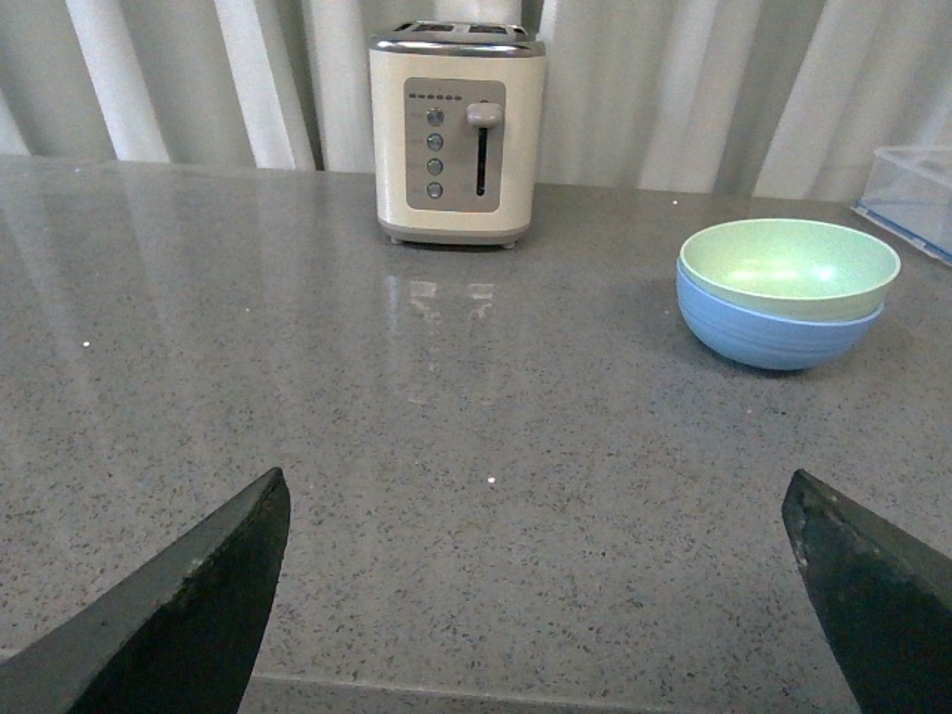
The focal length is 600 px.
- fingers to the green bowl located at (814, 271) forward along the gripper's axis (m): 0.346
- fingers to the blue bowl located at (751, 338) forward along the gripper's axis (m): 0.258
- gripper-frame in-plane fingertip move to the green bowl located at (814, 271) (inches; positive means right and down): 9.8, 3.6
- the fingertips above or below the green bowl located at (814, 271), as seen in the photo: below
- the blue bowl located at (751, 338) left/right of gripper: right
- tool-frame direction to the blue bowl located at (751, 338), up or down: down
